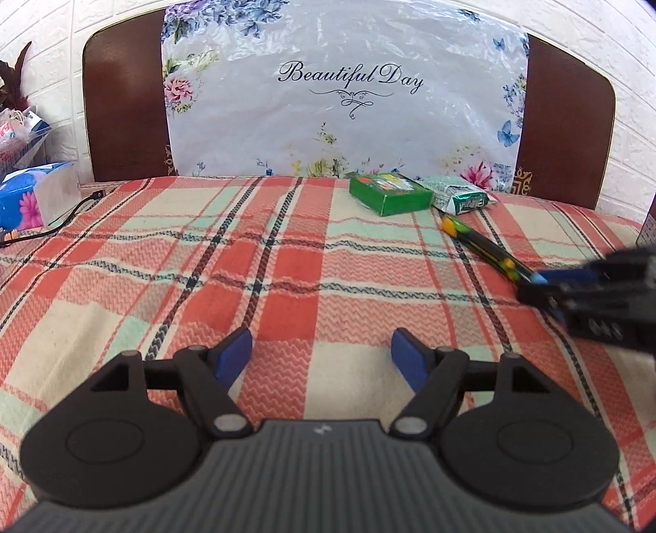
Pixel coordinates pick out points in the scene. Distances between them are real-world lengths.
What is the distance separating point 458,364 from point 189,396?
79mm

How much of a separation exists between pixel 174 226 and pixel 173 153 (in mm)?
181

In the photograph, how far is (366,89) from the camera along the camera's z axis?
0.979 ft

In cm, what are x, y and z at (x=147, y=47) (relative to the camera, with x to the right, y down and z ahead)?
(-22.6, -28.3, 26.9)

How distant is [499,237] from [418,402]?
0.224m

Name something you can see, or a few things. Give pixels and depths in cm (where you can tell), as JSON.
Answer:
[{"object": "plaid cloth", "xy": [287, 263], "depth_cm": 19.8}, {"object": "blue cap", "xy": [539, 278]}, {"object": "green cardboard box", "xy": [390, 193], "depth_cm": 25.4}, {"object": "crinkled green-and-white foil packet", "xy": [461, 199], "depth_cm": 25.2}]

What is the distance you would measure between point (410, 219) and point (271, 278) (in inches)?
5.39

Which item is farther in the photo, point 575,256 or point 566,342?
point 575,256

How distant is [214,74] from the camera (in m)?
0.290

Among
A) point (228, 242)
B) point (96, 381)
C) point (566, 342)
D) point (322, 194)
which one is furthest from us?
point (322, 194)

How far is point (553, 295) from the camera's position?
5.84 inches

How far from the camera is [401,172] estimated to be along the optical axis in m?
0.353

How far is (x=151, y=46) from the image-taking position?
0.268 metres

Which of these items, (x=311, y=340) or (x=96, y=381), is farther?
(x=311, y=340)

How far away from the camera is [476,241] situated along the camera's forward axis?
214 mm

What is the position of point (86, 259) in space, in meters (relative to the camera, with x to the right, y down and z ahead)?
(-0.184, -0.005, 0.187)

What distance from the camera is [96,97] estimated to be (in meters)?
0.309

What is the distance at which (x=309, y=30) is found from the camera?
26.0 centimetres
